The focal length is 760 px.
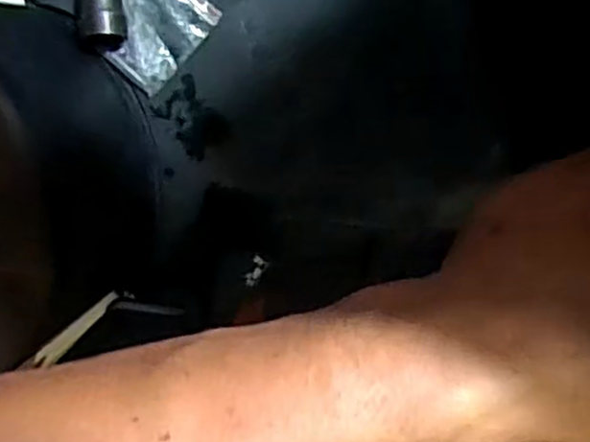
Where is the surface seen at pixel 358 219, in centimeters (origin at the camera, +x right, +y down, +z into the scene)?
(6.4, -0.2, 77.2)

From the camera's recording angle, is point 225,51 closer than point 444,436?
No

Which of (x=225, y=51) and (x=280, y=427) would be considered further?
(x=225, y=51)

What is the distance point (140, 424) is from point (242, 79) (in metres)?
0.573

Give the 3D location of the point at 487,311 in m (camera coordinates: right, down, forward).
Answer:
(0.050, 0.023, 0.197)

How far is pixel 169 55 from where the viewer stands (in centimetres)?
70.8

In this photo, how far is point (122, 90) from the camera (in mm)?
703

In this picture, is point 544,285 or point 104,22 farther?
point 104,22

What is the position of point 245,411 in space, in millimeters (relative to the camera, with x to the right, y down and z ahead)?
(-12, 45, 180)

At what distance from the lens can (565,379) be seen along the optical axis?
0.189 metres

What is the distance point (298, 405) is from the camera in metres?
0.182

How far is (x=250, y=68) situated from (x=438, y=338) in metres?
0.562

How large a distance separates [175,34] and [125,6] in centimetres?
5.0

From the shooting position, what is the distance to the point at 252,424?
0.588ft

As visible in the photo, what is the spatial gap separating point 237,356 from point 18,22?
0.553m

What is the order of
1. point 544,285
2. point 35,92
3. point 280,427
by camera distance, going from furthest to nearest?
point 35,92 > point 544,285 > point 280,427

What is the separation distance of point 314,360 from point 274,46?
571 mm

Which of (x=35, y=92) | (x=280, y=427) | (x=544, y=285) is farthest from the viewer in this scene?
(x=35, y=92)

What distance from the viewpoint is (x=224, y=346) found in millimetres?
199

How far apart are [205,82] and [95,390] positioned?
0.555 metres

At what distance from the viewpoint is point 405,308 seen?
20.3 centimetres

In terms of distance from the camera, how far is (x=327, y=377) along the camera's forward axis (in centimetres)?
18.5

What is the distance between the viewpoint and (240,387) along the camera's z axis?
0.605 ft
